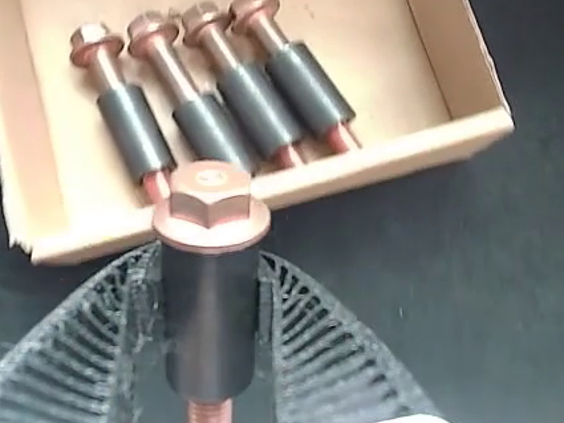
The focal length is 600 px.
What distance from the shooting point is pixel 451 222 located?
23.6 cm

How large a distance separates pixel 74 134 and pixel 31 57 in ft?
0.13

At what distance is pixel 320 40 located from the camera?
245 mm

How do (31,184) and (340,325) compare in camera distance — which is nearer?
(340,325)

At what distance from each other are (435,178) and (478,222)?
0.02m

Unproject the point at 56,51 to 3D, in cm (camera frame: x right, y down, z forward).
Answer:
(-9.3, -6.6, 23.9)

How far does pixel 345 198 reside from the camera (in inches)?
9.27

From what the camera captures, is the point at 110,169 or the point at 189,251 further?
the point at 110,169

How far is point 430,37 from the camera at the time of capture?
0.24 m

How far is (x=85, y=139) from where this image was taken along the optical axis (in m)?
0.23

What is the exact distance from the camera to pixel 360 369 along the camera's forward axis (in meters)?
0.10

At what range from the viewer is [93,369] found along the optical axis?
9.5 centimetres

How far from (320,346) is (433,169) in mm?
152

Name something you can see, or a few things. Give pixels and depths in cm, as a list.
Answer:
- sleeve [206, 324]: 12.0 cm
- bolt [212, 210]: 11.1 cm
- box [24, 120]: 20.9 cm

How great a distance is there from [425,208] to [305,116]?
58 mm

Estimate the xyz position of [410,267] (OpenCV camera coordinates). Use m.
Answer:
(0.047, 0.020, 0.232)

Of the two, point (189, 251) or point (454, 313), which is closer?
point (189, 251)

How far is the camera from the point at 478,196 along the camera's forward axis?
238 millimetres
